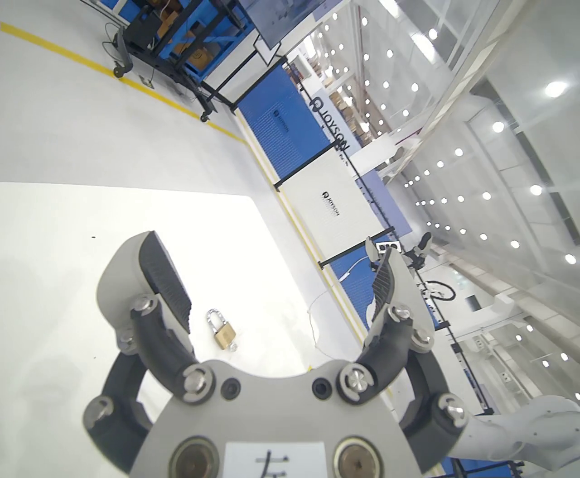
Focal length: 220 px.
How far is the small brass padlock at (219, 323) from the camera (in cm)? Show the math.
Actual span ≈ 9.4 cm
Edge pixels: (212, 309), (232, 351)
Span in the image = √((232 - 212)² + (351 - 309)²) = 47 px
Distance = focal length × actual span / span in the image = 220 × 9.4 / 47 = 44.0 cm
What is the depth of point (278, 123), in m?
3.033
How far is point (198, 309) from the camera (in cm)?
40.9
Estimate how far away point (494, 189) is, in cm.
756.6
